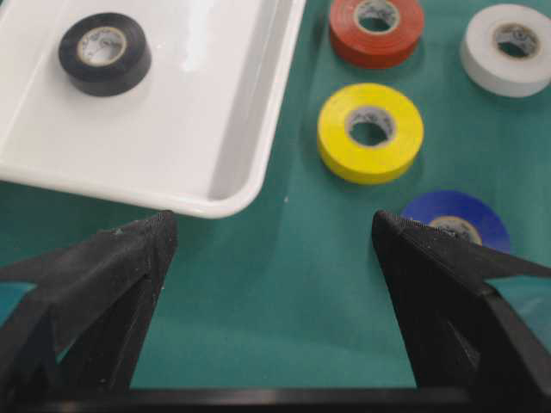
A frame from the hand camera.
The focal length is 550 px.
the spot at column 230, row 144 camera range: 403 mm
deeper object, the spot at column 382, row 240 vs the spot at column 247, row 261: The spot at column 247, row 261
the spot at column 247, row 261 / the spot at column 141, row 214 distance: 82 mm
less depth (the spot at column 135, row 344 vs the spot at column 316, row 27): The spot at column 135, row 344
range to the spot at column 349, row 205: 383 mm
